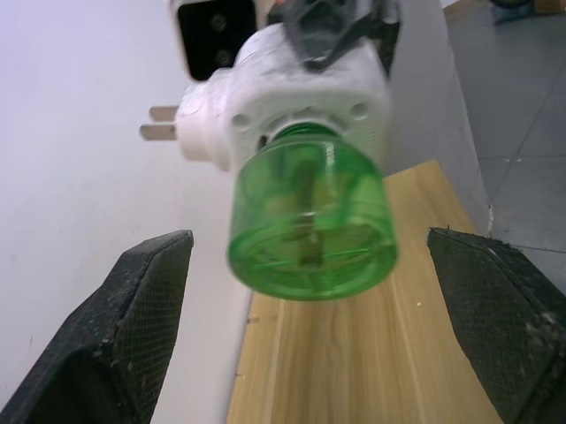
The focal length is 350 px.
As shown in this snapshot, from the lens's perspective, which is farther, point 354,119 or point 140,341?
point 354,119

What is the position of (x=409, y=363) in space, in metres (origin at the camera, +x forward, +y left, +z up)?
(0.327, -0.120, -0.143)

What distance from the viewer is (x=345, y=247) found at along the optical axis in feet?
0.316

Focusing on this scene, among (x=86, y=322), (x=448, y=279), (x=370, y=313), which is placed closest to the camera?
(x=86, y=322)

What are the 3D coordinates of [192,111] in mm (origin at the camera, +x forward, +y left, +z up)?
(125, 33, 36)

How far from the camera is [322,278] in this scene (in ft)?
0.343

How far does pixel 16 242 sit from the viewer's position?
0.838ft

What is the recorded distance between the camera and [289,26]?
10.8 centimetres

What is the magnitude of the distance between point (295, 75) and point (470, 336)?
8.3cm

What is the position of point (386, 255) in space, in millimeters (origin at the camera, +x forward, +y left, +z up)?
(99, -30, -13)

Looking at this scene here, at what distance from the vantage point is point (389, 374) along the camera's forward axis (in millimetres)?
329

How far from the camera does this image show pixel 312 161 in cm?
9.5

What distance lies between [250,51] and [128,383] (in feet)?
0.327

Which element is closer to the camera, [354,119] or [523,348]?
[523,348]

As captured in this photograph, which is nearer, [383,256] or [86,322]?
[86,322]

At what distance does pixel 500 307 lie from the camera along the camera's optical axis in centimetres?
7.0

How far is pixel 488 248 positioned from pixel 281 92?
67 mm

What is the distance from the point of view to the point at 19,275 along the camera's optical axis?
249mm

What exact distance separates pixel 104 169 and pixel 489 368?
0.367m

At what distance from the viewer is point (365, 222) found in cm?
9.1

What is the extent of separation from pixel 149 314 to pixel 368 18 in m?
0.106

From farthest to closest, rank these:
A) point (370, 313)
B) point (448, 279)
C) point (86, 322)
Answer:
point (370, 313) → point (448, 279) → point (86, 322)

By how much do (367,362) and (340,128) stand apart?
30.4 centimetres
